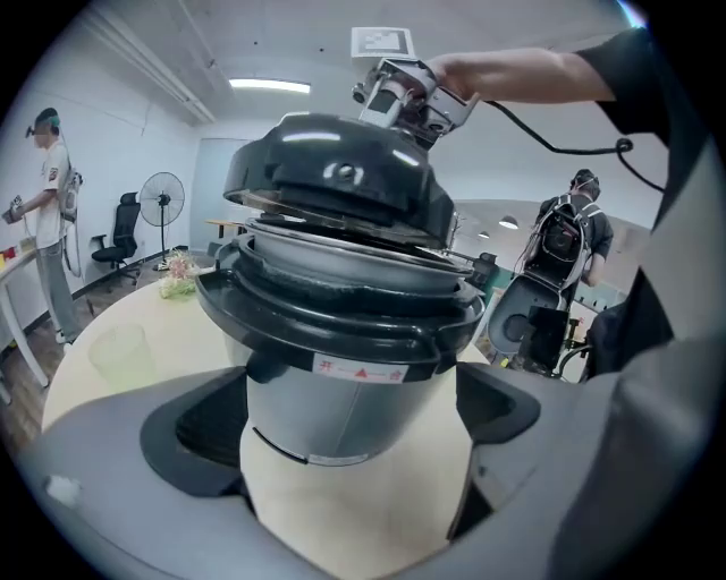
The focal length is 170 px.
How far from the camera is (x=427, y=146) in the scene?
0.189m

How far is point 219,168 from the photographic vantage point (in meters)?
2.452

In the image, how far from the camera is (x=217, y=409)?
0.206 feet

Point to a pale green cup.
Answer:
[119,352]
